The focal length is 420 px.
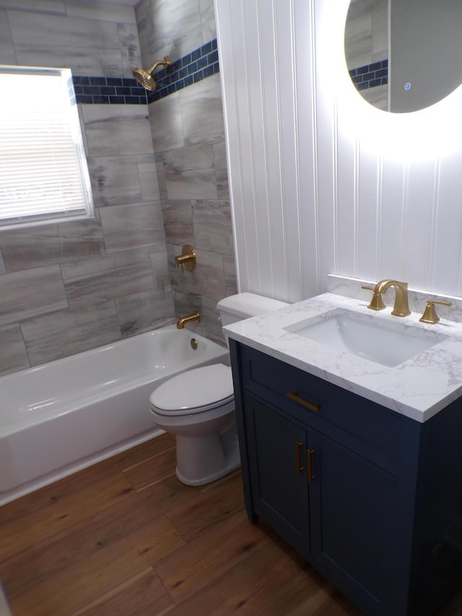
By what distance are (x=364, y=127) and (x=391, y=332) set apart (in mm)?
717

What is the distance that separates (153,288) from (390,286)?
1938 millimetres

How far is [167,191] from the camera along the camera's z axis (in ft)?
9.23

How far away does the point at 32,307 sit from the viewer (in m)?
2.58

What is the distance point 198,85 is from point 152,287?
1.37 metres

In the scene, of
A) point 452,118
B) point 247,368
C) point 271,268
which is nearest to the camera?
point 452,118

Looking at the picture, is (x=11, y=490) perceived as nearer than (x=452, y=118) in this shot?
No

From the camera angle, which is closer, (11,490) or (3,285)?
(11,490)

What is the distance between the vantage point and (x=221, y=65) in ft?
6.59

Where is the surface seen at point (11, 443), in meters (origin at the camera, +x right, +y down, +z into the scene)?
(-1.05, 0.65, 2.03)

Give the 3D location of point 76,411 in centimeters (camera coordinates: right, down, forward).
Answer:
(-79, 53, 218)

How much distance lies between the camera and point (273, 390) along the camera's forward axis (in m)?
1.41

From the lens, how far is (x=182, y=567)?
163 cm

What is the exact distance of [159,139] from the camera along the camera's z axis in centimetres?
274

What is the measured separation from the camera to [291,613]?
141cm

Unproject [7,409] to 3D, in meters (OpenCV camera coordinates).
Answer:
(-1.32, 0.60, 2.50)

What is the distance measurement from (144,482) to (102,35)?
2537 millimetres

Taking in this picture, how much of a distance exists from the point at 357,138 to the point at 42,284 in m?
1.99

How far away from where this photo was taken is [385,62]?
137 centimetres

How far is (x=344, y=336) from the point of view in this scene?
1563 millimetres

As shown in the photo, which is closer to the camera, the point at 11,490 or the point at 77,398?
the point at 11,490

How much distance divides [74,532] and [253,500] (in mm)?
808

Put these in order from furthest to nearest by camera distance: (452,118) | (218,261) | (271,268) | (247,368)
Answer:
(218,261), (271,268), (247,368), (452,118)
